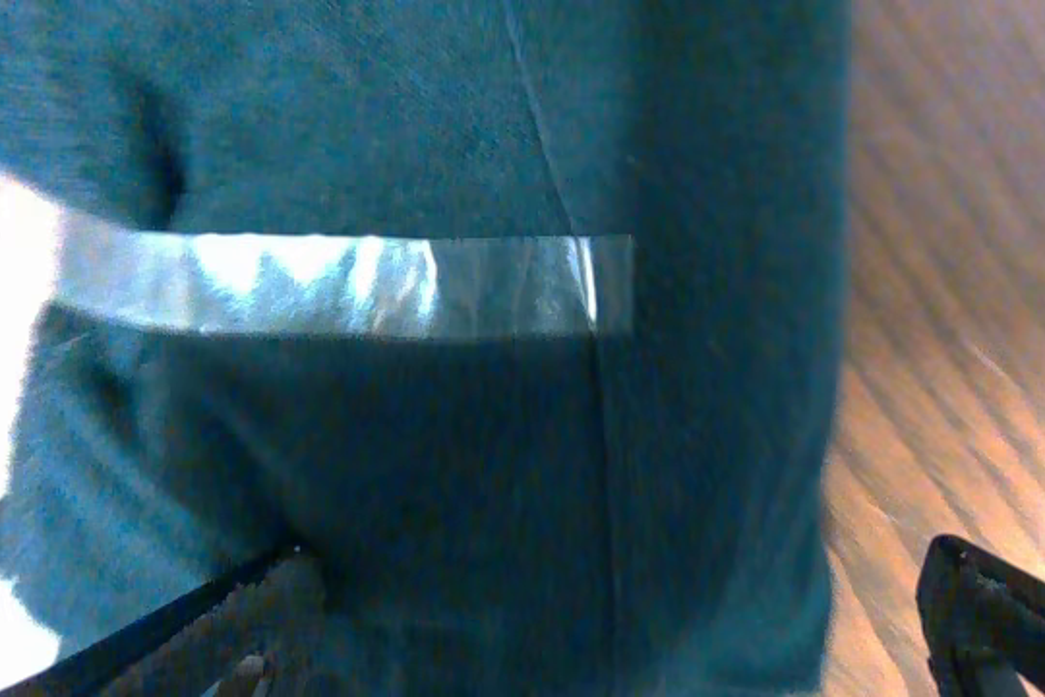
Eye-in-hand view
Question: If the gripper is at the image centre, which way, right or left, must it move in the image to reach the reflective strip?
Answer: Left.

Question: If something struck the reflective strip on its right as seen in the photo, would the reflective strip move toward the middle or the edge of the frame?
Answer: The edge.

